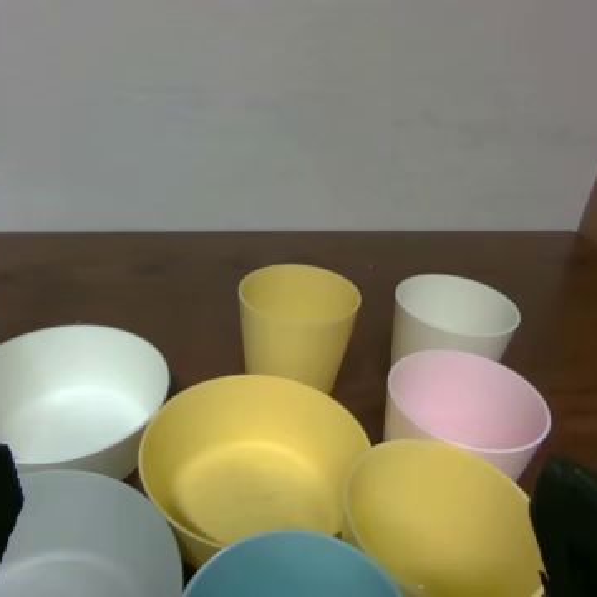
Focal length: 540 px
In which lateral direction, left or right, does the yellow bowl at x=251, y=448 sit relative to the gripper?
left
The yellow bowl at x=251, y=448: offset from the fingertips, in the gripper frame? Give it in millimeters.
left 11, down 153, forward 192
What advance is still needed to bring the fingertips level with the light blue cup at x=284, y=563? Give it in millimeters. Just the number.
65
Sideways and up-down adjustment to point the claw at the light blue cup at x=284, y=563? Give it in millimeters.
right 6, down 97
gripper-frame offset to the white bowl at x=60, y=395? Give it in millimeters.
left 139, down 137, forward 224
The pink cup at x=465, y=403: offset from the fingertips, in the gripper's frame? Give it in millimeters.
right 112, down 112, forward 183
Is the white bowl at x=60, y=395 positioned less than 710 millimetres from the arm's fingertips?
yes
